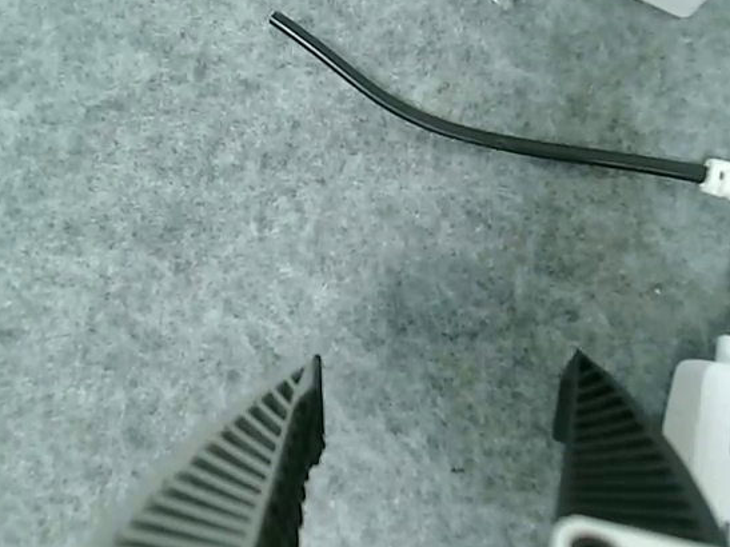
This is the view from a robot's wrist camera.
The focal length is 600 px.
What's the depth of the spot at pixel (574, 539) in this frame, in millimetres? Somewhere near 73 millimetres.
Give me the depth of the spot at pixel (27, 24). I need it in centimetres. It's roughly 18.2 centimetres from the lens.
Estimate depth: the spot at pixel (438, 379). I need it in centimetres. 16.6 centimetres or so.
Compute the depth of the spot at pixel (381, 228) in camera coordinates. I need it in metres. Depth: 0.171 metres.
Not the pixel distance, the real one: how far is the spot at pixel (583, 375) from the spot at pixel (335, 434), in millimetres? The distance is about 76 millimetres.
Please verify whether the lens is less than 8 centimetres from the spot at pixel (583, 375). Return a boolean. False
